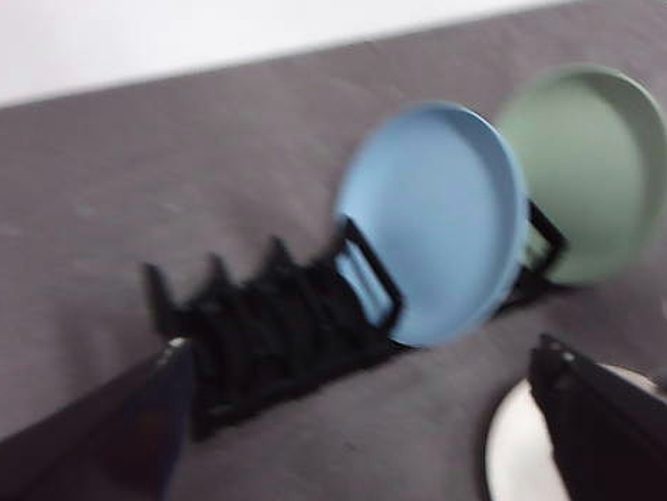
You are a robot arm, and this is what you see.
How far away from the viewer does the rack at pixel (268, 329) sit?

approximately 554 millimeters

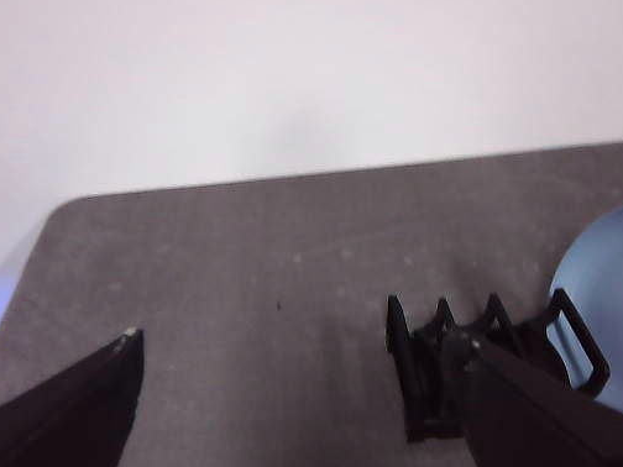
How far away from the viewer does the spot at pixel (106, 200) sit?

approximately 884 millimeters

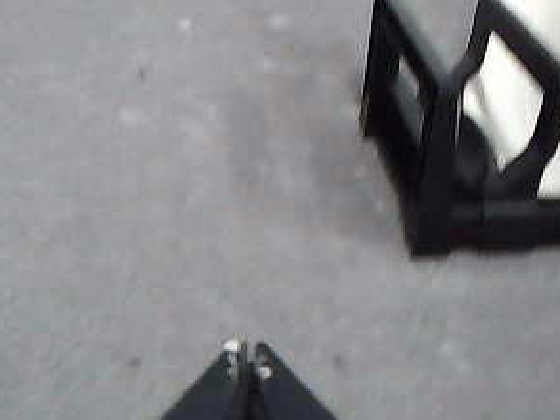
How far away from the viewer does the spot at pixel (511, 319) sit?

approximately 339 millimeters

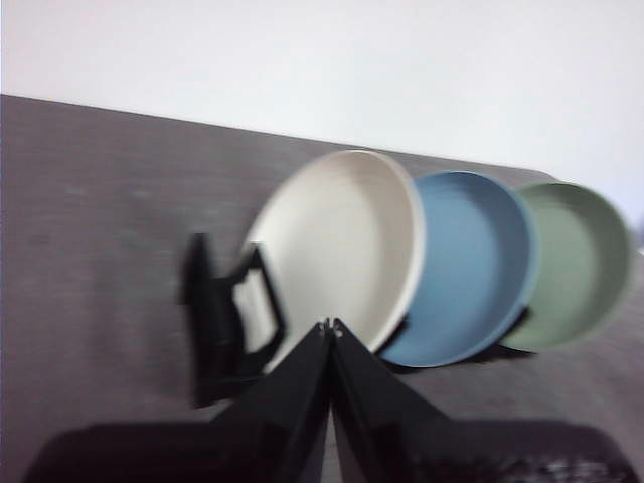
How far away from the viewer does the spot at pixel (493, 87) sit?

approximately 881 millimeters

